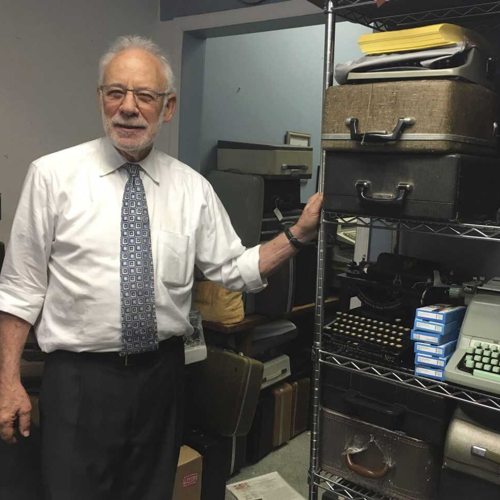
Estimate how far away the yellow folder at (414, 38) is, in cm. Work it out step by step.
Edge pixels: (357, 43), (480, 35)
Actual span ≈ 32.7 cm
Apparent span = √((480 - 357)² + (43 - 35)²) = 123 px
Focal length ≈ 560 px
Distance = focal length × actual span / apparent span = 560 × 32.7 / 123 = 148.9 cm
